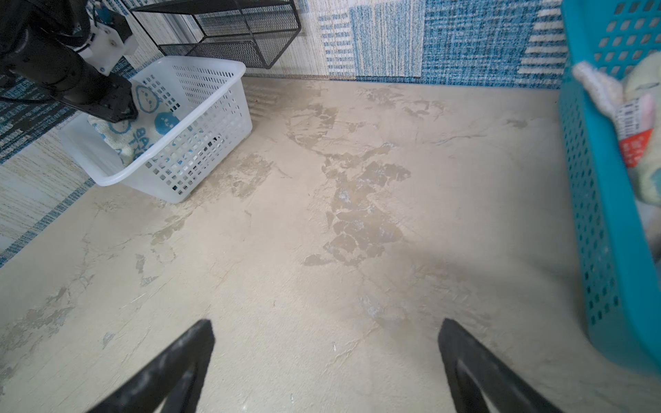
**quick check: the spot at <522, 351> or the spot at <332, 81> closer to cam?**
That would be the spot at <522, 351>.

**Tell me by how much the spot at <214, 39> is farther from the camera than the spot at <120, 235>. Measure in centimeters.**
19.8 cm farther.

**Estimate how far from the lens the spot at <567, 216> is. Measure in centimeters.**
Approximately 22.5 cm.

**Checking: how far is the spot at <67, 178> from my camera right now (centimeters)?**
Roughly 53.9 cm.

